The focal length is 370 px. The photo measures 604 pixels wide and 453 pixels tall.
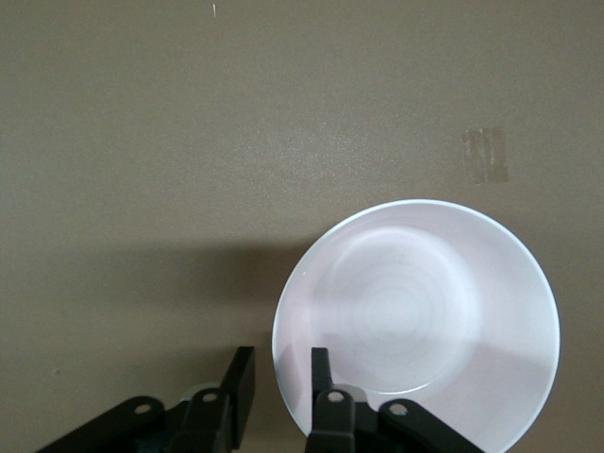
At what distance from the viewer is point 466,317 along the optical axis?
193 millimetres

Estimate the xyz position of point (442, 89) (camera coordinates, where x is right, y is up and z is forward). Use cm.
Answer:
(7.2, 7.4, 19.0)

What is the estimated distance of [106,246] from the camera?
0.190 meters

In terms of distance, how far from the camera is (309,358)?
0.184 m

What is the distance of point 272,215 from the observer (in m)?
0.191

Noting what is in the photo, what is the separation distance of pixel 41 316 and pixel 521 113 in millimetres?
275

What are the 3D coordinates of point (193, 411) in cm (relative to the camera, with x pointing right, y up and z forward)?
(-3.3, -5.4, 10.9)

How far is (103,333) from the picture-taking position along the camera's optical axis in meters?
0.192

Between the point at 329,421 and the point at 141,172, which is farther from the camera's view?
the point at 141,172

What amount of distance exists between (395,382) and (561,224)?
123 millimetres

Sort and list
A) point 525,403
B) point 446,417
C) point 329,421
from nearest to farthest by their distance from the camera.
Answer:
1. point 329,421
2. point 525,403
3. point 446,417

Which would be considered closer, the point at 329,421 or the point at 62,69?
the point at 329,421

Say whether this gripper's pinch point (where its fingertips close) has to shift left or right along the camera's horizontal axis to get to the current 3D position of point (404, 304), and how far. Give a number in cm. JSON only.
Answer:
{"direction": "right", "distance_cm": 6.3}

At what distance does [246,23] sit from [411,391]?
0.694ft

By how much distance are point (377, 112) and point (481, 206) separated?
2.93 inches

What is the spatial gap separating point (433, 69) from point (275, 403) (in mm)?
196

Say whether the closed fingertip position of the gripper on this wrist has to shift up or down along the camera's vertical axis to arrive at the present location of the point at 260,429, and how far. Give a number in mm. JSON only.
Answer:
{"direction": "down", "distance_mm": 45}

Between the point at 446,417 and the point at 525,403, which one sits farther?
the point at 446,417

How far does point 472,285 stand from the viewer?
18.9 centimetres

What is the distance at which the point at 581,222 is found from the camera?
0.640 feet

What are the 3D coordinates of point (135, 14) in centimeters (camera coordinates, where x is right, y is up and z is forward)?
(-8.7, 11.0, 18.5)

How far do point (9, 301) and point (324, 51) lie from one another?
210mm

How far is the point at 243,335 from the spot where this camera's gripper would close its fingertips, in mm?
38

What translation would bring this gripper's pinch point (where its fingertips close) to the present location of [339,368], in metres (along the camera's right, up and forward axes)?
(0.028, -0.011, 0.029)

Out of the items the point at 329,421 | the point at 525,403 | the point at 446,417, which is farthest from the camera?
the point at 446,417

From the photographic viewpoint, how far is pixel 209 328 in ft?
0.634

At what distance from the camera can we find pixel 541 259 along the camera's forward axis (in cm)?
19.6
